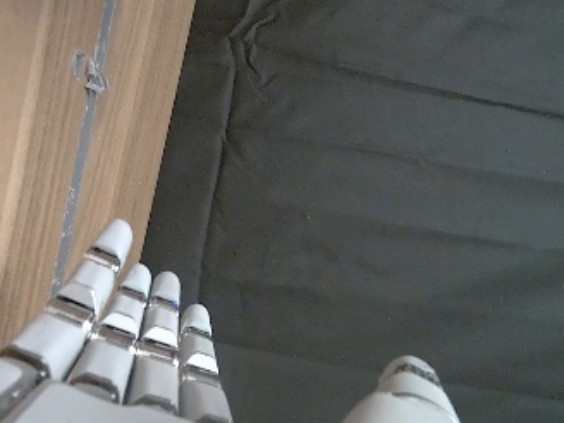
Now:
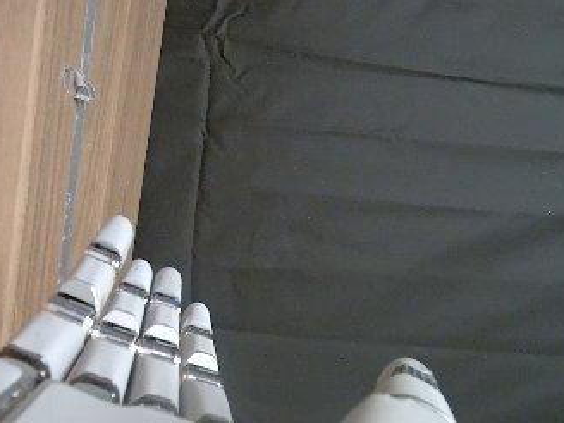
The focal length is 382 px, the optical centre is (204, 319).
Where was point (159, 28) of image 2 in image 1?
[185, 29]
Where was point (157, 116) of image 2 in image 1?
[176, 118]
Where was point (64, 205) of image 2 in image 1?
[65, 200]
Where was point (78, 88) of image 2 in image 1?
[89, 77]
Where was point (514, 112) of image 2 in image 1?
[553, 143]
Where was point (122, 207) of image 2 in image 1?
[132, 208]
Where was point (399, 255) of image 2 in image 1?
[420, 283]
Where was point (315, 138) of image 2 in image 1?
[339, 154]
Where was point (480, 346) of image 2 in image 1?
[501, 387]
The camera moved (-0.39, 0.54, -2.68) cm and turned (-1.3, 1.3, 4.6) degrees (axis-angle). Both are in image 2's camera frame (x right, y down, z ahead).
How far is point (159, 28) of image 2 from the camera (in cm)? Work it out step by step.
Match in image 1: (185, 29)
Lens distortion: small, but non-square pixels can throw off triangulation
Depth by eye: about 53.6 cm
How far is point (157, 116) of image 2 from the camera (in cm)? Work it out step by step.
Match in image 1: (176, 118)
Lens distortion: small, but non-square pixels can throw off triangulation
Depth by eye: about 57.1 cm
